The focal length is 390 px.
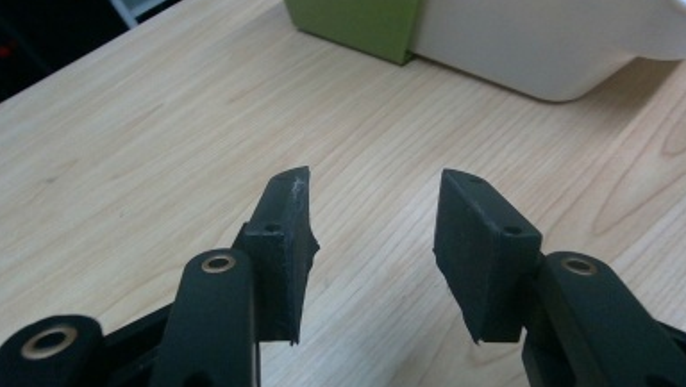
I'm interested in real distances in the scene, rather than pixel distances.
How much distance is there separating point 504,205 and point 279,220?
1.89 inches

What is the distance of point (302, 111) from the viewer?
23.9 centimetres

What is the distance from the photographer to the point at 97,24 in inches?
51.79

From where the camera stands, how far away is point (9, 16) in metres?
1.046

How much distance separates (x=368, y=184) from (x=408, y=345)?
0.078m

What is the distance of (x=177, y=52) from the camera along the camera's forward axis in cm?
34.8

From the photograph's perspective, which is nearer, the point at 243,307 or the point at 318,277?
the point at 243,307

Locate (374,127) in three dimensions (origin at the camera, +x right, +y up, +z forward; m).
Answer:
(0.017, 0.036, 0.213)

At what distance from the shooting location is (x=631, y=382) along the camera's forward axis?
47 millimetres

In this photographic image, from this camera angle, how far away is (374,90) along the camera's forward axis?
9.23 inches

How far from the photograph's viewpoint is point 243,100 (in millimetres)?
265

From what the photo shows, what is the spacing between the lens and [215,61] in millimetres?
315

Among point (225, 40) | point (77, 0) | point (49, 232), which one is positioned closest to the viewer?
point (49, 232)

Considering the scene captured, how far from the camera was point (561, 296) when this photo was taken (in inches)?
2.48

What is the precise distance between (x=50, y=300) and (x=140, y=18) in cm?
170.6

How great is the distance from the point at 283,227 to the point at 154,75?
314 millimetres

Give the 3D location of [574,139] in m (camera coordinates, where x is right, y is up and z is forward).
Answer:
(0.103, 0.024, 0.173)

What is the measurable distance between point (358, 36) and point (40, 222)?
23.4cm

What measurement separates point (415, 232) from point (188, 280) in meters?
0.114

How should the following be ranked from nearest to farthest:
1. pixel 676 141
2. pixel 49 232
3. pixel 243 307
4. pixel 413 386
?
pixel 243 307
pixel 413 386
pixel 676 141
pixel 49 232

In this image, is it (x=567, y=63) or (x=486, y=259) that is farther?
(x=567, y=63)

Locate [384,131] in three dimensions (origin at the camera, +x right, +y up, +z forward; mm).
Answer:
(23, 34, 208)

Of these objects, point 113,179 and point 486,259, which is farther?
point 113,179
